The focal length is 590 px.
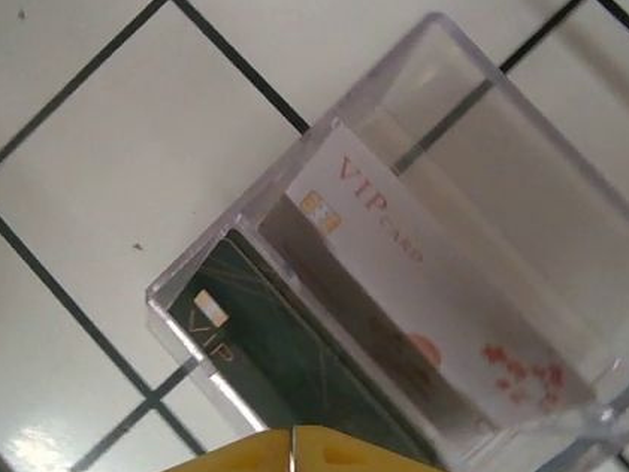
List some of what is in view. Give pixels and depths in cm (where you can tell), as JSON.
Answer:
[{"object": "dark card", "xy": [295, 356], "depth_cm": 14.7}, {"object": "white VIP card", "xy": [429, 289], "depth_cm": 14.6}, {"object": "clear plastic tray", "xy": [608, 266]}]

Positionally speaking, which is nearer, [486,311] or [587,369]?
[486,311]

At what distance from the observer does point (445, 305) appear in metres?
0.146

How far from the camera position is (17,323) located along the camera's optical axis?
0.654 feet

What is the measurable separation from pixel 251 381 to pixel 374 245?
0.047 m

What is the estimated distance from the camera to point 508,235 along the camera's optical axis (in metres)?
0.196

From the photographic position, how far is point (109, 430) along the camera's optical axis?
0.645 feet

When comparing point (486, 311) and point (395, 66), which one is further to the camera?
point (395, 66)

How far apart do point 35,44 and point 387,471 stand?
19.5 cm

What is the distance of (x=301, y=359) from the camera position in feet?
0.482

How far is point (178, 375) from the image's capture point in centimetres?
19.7

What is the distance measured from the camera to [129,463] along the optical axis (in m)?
0.196

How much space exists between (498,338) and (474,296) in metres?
0.012

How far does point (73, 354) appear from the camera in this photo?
19.8 centimetres

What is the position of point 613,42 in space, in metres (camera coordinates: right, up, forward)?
(0.097, 0.063, 0.198)

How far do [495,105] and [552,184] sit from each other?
0.104ft

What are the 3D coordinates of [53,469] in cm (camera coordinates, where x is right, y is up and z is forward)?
(-9.0, -8.1, 19.6)
